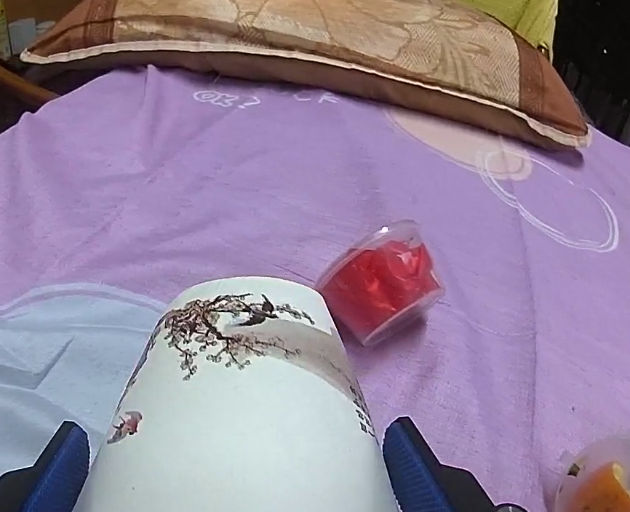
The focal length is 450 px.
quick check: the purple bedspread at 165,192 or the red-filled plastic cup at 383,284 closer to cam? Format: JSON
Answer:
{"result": "red-filled plastic cup"}
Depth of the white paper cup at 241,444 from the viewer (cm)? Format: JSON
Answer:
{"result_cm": 8.4}
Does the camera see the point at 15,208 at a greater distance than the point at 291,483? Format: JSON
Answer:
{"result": true}
